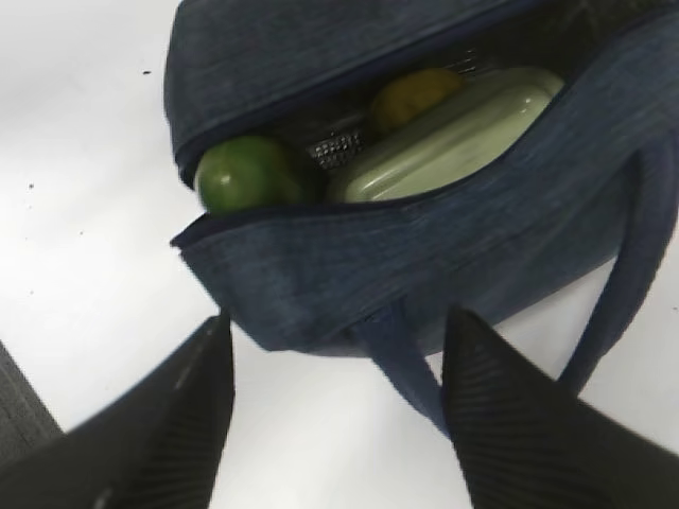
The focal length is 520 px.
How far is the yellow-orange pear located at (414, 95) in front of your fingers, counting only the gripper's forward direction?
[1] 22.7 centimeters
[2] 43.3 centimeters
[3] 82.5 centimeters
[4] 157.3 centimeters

1

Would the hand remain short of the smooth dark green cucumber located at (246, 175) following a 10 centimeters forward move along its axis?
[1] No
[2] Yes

1

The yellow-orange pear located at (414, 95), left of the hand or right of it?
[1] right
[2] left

1

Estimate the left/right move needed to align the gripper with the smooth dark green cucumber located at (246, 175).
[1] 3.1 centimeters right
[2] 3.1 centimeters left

2

